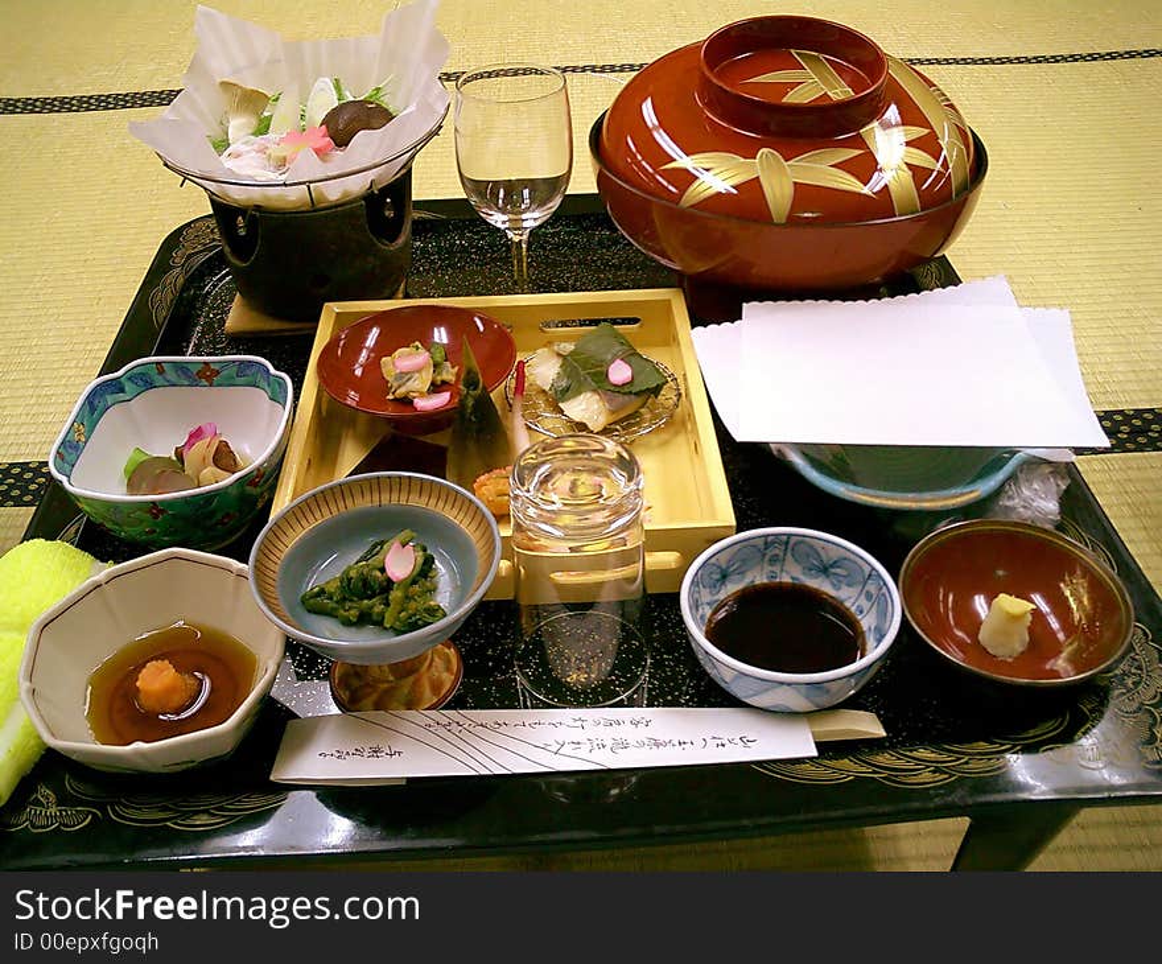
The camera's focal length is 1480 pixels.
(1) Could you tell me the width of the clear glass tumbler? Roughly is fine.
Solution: 5 centimetres
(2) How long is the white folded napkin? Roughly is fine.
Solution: It's about 17 centimetres long.
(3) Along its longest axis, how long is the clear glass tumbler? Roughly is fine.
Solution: I make the clear glass tumbler about 11 centimetres.
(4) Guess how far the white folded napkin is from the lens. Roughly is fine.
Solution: 67 centimetres.
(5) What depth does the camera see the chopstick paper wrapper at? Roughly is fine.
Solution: Estimated at 56 centimetres.
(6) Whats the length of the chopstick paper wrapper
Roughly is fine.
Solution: Best guess, 23 centimetres.
